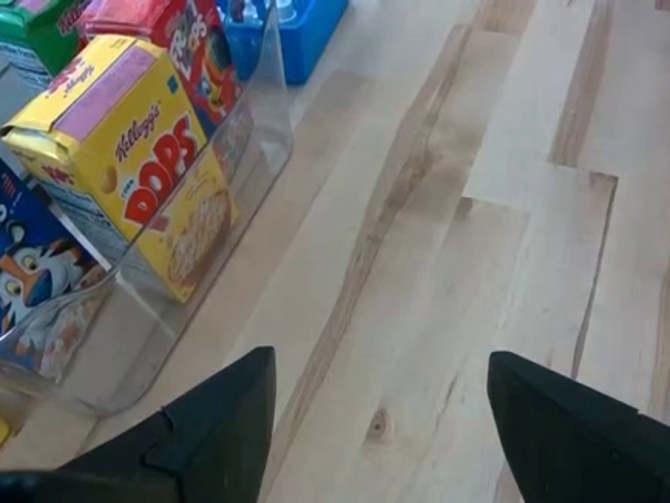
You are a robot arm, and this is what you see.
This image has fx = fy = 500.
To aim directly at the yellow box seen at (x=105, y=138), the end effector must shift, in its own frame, up.
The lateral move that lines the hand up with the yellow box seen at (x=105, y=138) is 10.8 centimeters to the left.
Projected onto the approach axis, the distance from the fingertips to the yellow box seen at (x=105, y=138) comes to 11.9 centimeters.
